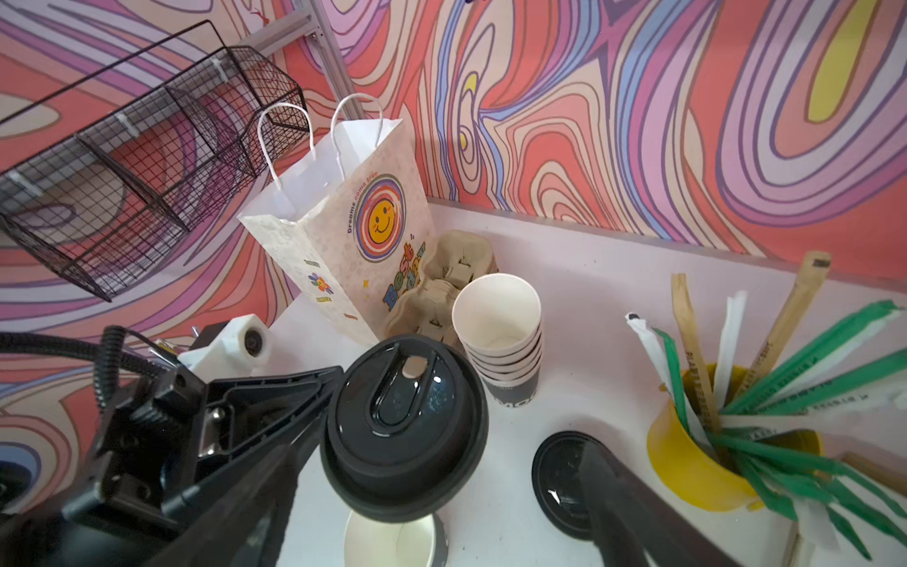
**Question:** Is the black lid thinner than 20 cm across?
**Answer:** yes

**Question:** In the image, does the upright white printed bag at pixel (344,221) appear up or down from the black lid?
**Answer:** up

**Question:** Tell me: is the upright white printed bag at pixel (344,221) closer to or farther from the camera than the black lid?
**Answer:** farther

